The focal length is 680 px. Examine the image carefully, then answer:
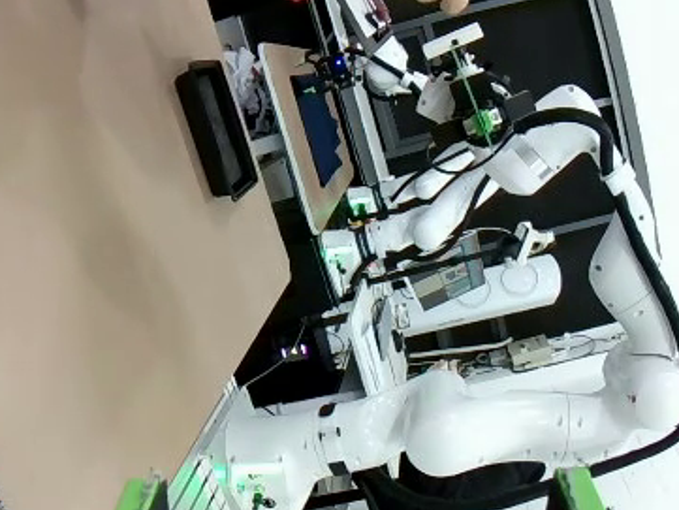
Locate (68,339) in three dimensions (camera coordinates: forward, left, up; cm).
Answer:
(48.5, 20.5, -6.2)

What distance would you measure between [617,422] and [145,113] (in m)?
0.746

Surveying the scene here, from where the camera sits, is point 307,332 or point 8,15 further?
point 307,332

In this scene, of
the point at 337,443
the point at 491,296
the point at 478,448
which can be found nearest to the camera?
the point at 478,448

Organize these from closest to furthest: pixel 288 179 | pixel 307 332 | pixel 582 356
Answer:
1. pixel 288 179
2. pixel 307 332
3. pixel 582 356

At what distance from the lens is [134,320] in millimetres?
595

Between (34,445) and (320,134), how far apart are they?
6.788 feet

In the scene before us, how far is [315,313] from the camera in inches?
83.39

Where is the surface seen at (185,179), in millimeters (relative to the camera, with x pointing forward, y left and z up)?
(800, 185, 91)

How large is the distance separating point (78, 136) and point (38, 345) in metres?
0.211

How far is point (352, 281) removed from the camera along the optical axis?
2.248m

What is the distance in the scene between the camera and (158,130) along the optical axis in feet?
2.466

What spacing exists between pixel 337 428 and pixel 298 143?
3.850ft

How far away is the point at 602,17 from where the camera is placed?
4345 mm

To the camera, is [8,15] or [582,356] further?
[582,356]

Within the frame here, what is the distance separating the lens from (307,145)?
2.177m

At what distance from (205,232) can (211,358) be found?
166mm

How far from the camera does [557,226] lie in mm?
4932

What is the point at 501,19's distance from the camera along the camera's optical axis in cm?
453.6

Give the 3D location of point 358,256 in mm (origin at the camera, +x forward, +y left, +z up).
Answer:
(2200, -60, -6)

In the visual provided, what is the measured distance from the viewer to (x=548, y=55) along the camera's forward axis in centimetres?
458.5

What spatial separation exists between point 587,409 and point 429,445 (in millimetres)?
234

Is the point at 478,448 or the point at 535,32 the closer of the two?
the point at 478,448
